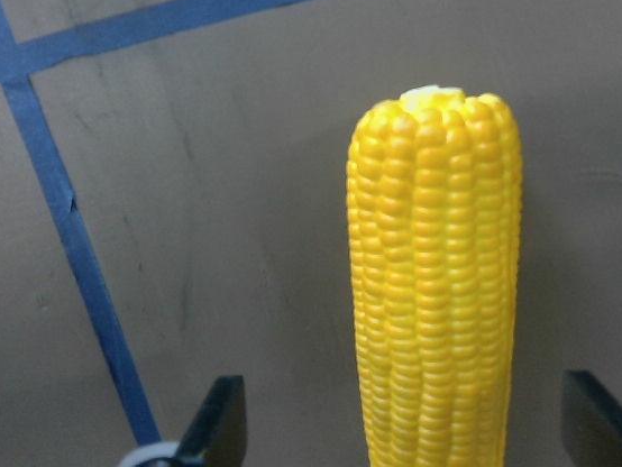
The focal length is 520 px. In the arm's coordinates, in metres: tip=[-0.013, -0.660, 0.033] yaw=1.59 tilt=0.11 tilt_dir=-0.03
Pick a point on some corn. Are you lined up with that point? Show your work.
Corn: pixel (435, 287)
Going straight down, the gripper lands at: (399, 385)
Gap right in the picture ≈ 0.008 m
Gap up in the picture ≈ 0.040 m
Picture right, in the arm's axes = (cos(yaw), sin(yaw)) = (cos(1.59), sin(1.59)) = (-0.019, 1.000)
Picture up, in the arm's axes = (-sin(yaw), cos(yaw)) = (-1.000, -0.019)
Move = gap right × picture right + gap up × picture up = 0.008 × (-0.019, 1.000) + 0.040 × (-1.000, -0.019) = (-0.040, 0.007) m
Goal = tip + move = (-0.013, -0.660) + (-0.040, 0.007) = (-0.053, -0.653) m
Length of the move = √((-0.040)² + 0.007²) = 0.041 m
Lined up (within 0.02 m)? 0.041 ≥ 0.02, so no
